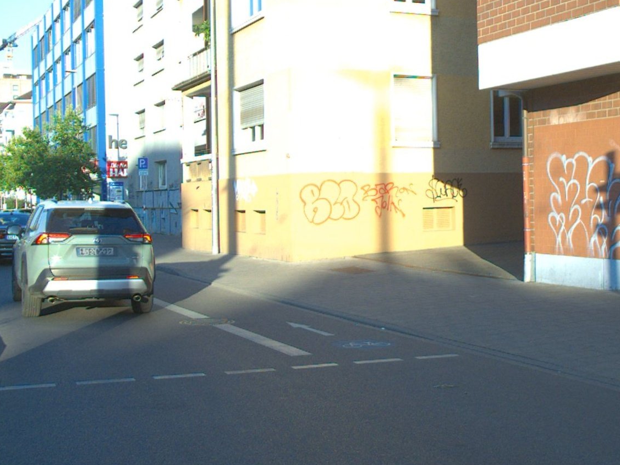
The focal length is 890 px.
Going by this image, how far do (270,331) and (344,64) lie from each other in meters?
12.6

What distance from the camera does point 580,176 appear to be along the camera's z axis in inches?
578

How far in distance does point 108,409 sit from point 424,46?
18144mm

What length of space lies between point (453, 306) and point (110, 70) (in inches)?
1909

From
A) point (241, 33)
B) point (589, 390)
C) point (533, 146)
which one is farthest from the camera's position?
point (241, 33)

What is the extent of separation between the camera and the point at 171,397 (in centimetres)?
733

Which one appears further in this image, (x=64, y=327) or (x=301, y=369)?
(x=64, y=327)

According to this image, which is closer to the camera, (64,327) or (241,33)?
(64,327)

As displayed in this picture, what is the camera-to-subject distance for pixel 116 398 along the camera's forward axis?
23.8ft

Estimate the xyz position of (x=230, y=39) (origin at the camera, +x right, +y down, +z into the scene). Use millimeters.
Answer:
(-2330, -5403, 26076)

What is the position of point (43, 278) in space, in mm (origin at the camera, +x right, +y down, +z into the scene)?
(-3553, 579, 12013)

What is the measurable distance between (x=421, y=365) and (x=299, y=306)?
5603 mm

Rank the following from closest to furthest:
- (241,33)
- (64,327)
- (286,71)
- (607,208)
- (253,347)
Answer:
(253,347), (64,327), (607,208), (286,71), (241,33)

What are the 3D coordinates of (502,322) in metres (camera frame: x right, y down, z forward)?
(2.45, 1.10, 11.26)

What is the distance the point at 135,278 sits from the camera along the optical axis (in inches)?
488

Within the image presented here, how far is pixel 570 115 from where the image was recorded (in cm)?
1480

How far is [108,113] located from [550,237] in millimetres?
46269

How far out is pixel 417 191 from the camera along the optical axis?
23.4 metres

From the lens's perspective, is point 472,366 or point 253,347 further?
point 253,347

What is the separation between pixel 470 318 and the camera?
11.7 meters

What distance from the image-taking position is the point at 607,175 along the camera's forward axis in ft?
46.2

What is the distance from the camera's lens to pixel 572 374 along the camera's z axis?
8087mm

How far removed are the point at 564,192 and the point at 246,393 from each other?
30.1 ft
